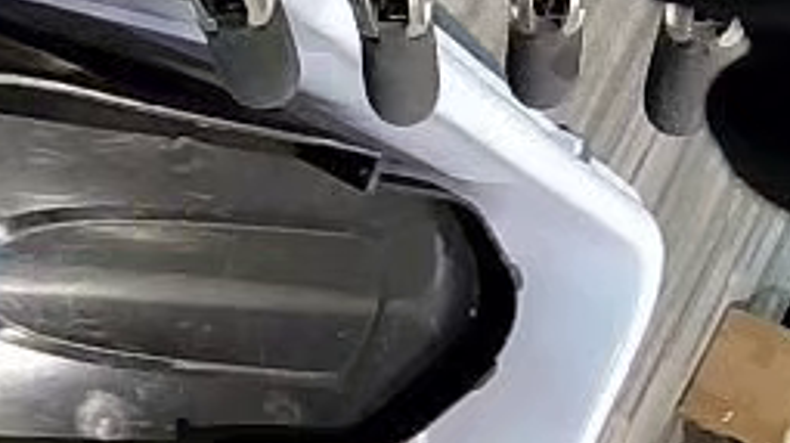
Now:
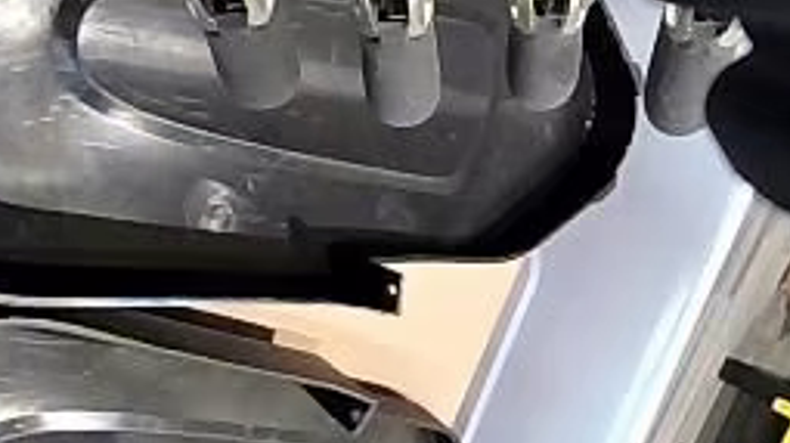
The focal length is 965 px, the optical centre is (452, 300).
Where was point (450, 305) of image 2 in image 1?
out of view
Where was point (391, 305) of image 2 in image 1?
out of view
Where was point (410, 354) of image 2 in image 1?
out of view
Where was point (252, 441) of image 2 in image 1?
out of view
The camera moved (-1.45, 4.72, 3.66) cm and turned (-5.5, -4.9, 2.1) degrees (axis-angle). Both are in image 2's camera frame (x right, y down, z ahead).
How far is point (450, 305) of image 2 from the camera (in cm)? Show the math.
Same point in image 1: out of view, so can't triangulate
Depth by eye ≈ 45.7 cm
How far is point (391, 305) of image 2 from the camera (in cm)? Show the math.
Same point in image 1: out of view, so can't triangulate
Depth by eye ≈ 37.0 cm
